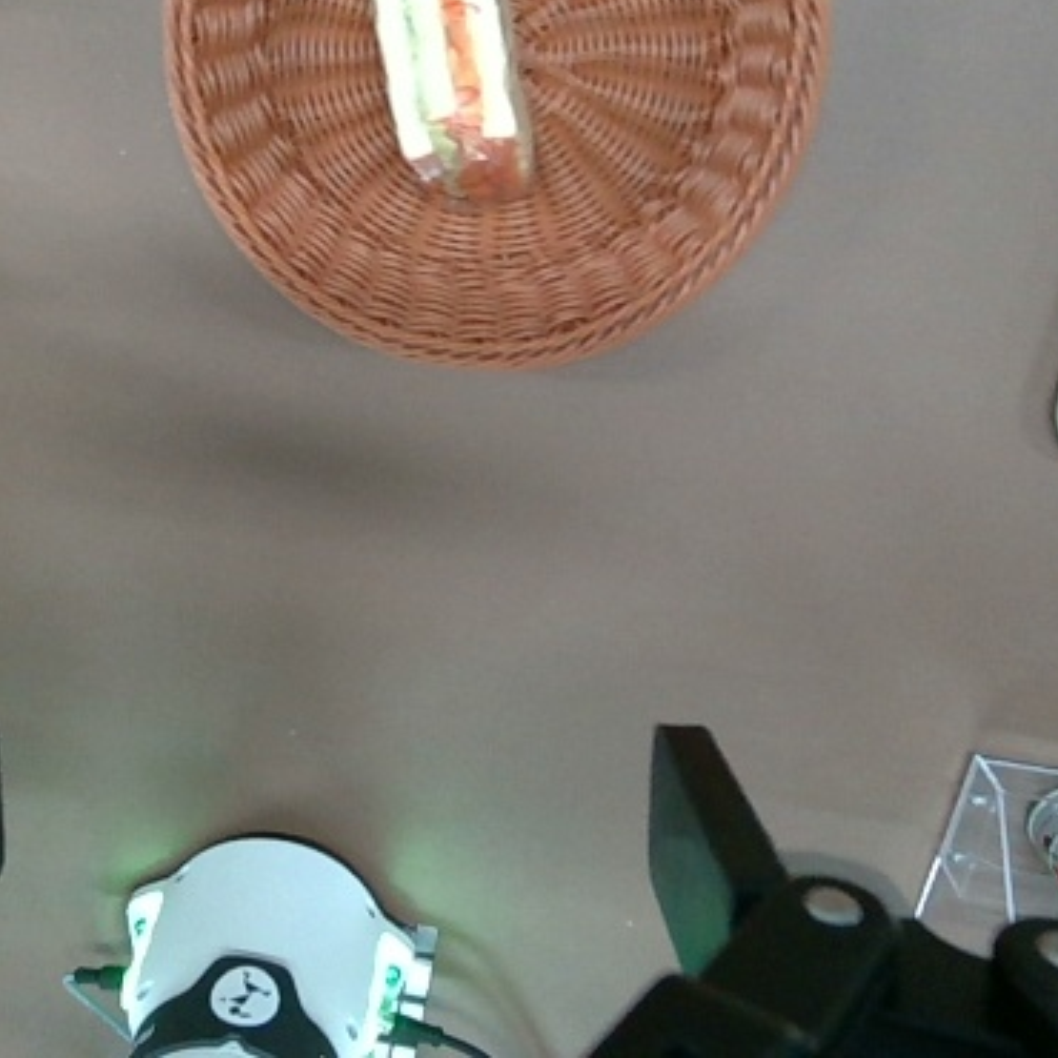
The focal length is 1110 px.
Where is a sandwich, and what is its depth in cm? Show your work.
Location: (450, 30)
Edges: (379, 44), (508, 17)
Span in pixels = sqrt((508 - 379)^2 + (44 - 17)^2) = 132 px
Real span ≈ 5.3 cm
Distance = focal length * real span / span in pixels = 1110 * 5.3 / 132 = 44.6 cm
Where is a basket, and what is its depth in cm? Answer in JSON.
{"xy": [639, 201], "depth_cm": 54.9}
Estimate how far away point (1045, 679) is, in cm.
62.8
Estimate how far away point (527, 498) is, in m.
0.619
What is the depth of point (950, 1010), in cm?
9.7
